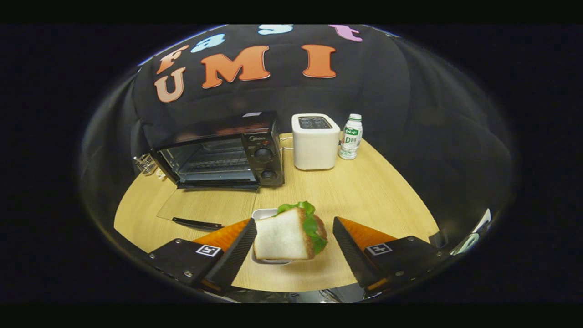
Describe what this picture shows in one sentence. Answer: A gripper with two orange and black fingers is around a sandwich with lettuce on a light wooden table, with a black toaster oven, a white toaster and a small bottle behind it and colourful letters on a dark backdrop.
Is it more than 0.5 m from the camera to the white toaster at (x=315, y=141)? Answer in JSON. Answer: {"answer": false}
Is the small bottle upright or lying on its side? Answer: Standing upright.
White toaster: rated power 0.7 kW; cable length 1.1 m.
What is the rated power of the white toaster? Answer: 0.7 kW
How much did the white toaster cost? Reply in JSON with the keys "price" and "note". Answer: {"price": null, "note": "The price can't be told from the photo."}
